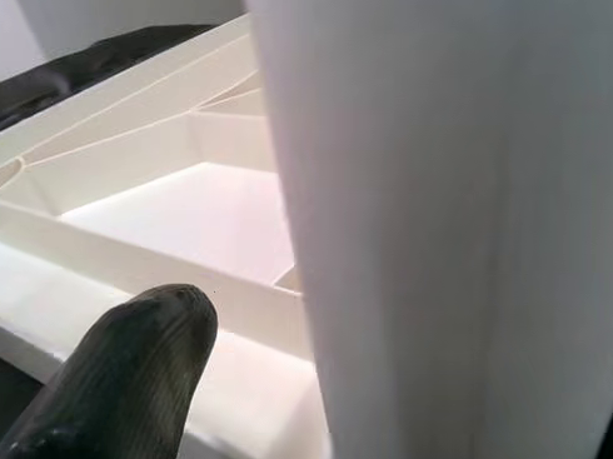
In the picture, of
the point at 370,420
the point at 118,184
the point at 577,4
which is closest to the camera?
the point at 577,4

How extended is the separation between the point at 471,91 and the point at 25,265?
0.24m

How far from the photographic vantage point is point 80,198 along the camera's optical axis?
281 millimetres

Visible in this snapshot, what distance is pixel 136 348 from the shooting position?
69mm

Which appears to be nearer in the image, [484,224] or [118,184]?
[484,224]

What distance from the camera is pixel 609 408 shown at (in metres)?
0.06

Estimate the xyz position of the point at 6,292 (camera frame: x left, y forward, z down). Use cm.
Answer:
(13.0, 21.9, 2.7)

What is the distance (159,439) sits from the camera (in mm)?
70

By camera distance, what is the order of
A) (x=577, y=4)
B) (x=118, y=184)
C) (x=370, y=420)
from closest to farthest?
(x=577, y=4), (x=370, y=420), (x=118, y=184)

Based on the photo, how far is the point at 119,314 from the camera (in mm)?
75

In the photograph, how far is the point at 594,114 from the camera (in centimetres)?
4.4

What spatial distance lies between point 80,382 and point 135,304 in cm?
1.8

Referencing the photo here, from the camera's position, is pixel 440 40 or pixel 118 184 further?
pixel 118 184

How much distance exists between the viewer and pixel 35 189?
271 mm

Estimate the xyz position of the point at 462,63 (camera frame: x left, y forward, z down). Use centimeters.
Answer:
(-1.4, 4.4, -1.5)

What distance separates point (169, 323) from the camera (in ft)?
0.25

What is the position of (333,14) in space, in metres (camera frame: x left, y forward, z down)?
(-0.003, 0.048, -0.021)

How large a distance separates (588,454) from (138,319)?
6.4 centimetres

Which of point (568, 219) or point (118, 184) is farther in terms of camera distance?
point (118, 184)

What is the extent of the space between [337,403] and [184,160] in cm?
24.8

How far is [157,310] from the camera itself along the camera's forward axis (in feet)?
0.26
